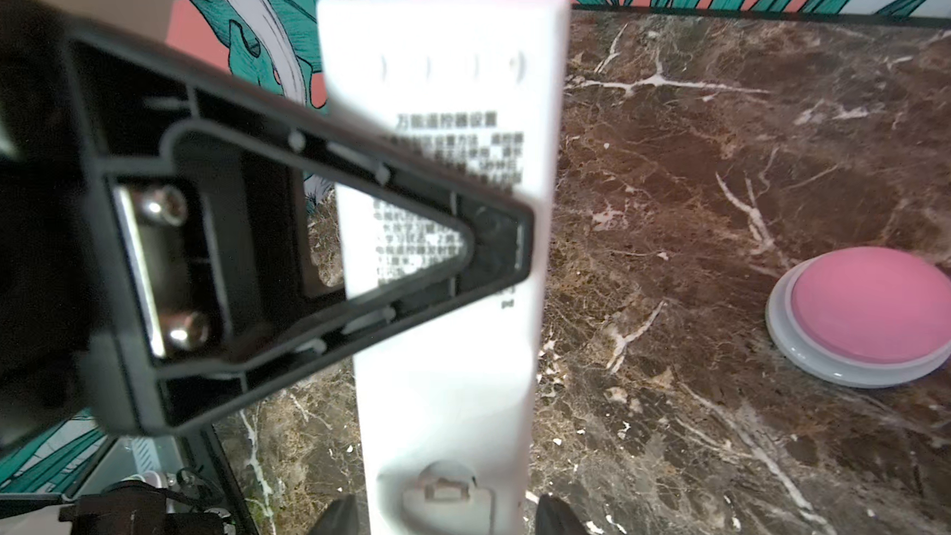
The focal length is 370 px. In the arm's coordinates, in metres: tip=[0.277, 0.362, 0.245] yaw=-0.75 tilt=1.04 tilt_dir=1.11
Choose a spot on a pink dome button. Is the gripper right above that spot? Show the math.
Pink dome button: pixel (877, 309)
Spot straight below the gripper: (454, 519)
Offset right in the picture ~ 0.200 m
Offset up in the picture ~ 0.105 m
Picture right, in the arm's axes = (cos(yaw), sin(yaw)) = (cos(-0.75), sin(-0.75)) = (0.732, -0.682)
Picture up, in the arm's axes = (-sin(yaw), cos(yaw)) = (0.682, 0.732)
Move = offset right * picture right + offset up * picture up = 0.200 * (0.732, -0.682) + 0.105 * (0.682, 0.732) = (0.218, -0.060) m
New position = tip + move = (0.277, 0.362) + (0.218, -0.060) = (0.495, 0.302) m
Length of the move = sqrt(0.218**2 + (-0.060)**2) = 0.226 m
Lined up (within 0.02 m)? 0.226 >= 0.02, so no
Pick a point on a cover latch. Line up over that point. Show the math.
Cover latch: pixel (445, 488)
Spot straight below the gripper: (454, 519)
Offset right in the picture ~ 0.000 m
Offset up in the picture ~ 0.007 m
Picture right, in the arm's axes = (cos(yaw), sin(yaw)) = (cos(-0.75), sin(-0.75)) = (0.732, -0.682)
Picture up, in the arm's axes = (-sin(yaw), cos(yaw)) = (0.682, 0.732)
Move = offset right * picture right + offset up * picture up = 0.000 * (0.732, -0.682) + 0.007 * (0.682, 0.732) = (0.005, 0.005) m
New position = tip + move = (0.277, 0.362) + (0.005, 0.005) = (0.282, 0.367) m
Length of the move = sqrt(0.005**2 + 0.005**2) = 0.007 m
Lined up before moving (within 0.02 m)? 0.007 < 0.02, so yes
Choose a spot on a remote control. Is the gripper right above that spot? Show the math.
Remote control: pixel (445, 367)
Spot straight below the gripper: (454, 519)
Offset right in the picture ~ 0.011 m (measured in the arm's xy plane; from this camera angle, the point appears left of the landing spot)
Offset up in the picture ~ 0.031 m
Picture right, in the arm's axes = (cos(yaw), sin(yaw)) = (cos(-0.75), sin(-0.75)) = (0.732, -0.682)
Picture up, in the arm's axes = (-sin(yaw), cos(yaw)) = (0.682, 0.732)
Move = offset right * picture right + offset up * picture up = 0.011 * (0.732, -0.682) + 0.031 * (0.682, 0.732) = (0.029, 0.015) m
New position = tip + move = (0.277, 0.362) + (0.029, 0.015) = (0.306, 0.377) m
Length of the move = sqrt(0.029**2 + 0.015**2) = 0.033 m
Lined up (within 0.02 m)? 0.033 >= 0.02, so no
